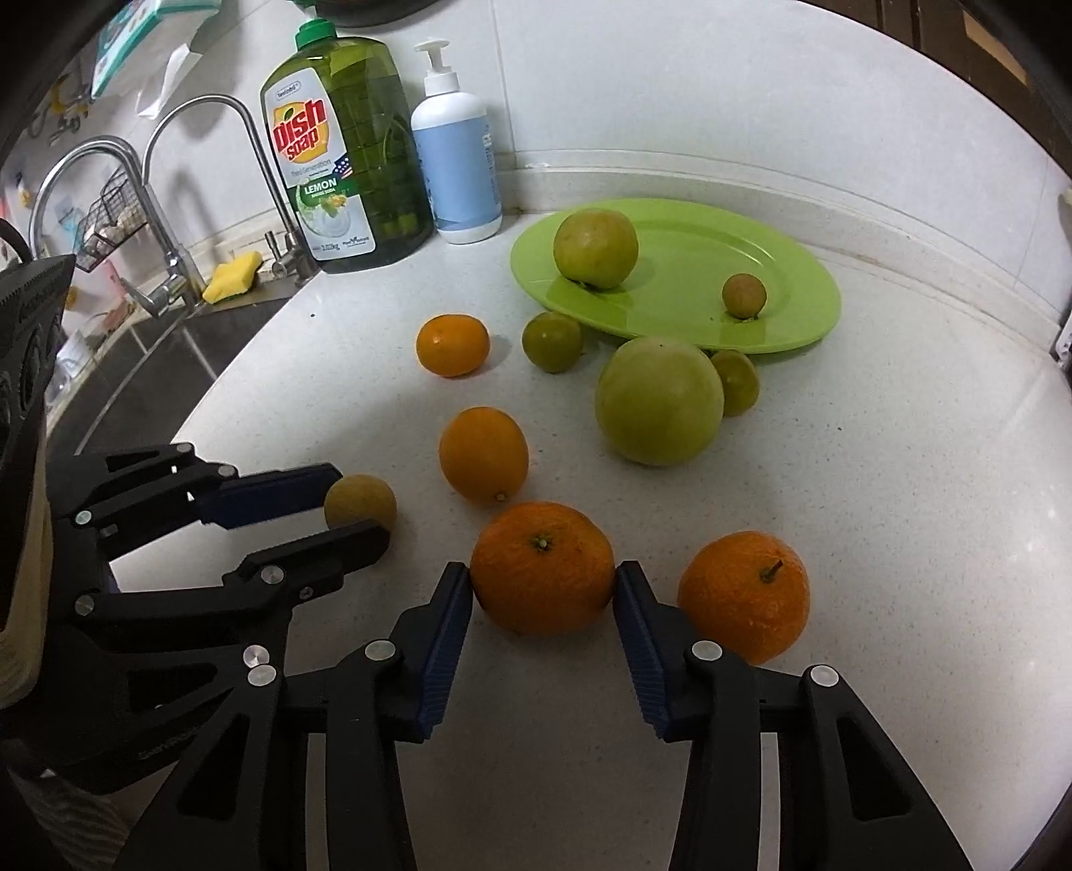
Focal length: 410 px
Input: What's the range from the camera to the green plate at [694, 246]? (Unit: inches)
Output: ~10.5 in
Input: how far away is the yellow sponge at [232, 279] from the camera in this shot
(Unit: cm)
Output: ~37.9 cm
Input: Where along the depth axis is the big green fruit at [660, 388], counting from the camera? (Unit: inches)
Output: ~5.3 in
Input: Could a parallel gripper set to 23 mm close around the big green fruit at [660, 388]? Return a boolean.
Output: False
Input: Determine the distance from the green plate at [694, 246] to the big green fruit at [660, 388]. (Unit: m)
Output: ~0.205 m
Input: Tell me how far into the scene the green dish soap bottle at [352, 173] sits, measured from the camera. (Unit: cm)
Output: ~23.5 cm
